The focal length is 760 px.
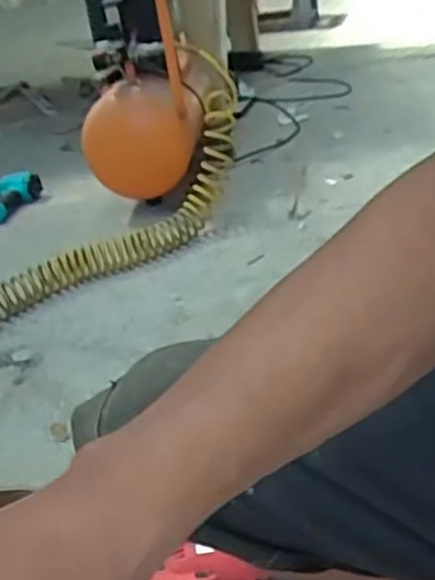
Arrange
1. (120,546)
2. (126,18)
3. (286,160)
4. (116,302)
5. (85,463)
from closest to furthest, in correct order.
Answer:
(120,546) < (85,463) < (116,302) < (126,18) < (286,160)

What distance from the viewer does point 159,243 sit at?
154.5 cm

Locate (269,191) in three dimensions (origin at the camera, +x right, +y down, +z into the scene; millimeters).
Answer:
(115, -214, 1729)

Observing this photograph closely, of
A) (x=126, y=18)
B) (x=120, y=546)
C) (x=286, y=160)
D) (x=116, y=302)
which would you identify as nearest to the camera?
(x=120, y=546)

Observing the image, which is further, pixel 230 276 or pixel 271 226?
pixel 271 226

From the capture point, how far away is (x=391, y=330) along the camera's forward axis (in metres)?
0.311

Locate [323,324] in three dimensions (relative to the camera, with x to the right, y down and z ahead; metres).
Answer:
(0.042, 0.014, 0.303)

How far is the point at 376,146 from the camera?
199.2cm

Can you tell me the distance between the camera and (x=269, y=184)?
176.7cm

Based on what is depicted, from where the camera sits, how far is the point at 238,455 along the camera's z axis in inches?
10.91

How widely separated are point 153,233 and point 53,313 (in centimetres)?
27.1

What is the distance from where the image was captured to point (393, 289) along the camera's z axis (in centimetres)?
31.1

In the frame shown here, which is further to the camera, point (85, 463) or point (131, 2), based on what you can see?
point (131, 2)

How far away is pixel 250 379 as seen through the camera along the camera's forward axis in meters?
0.289

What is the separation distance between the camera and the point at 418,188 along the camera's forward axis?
0.352 meters

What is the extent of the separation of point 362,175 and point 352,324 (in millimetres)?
1573

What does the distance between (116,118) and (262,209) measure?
37.3 centimetres

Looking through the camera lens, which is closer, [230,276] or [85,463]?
[85,463]

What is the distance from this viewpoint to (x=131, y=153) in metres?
1.812

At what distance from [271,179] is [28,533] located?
1601mm

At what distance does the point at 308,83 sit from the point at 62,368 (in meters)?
1.606

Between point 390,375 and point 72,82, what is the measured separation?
8.045ft

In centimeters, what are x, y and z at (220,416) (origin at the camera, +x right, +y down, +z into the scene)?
(0.1, 4.6, 27.9)
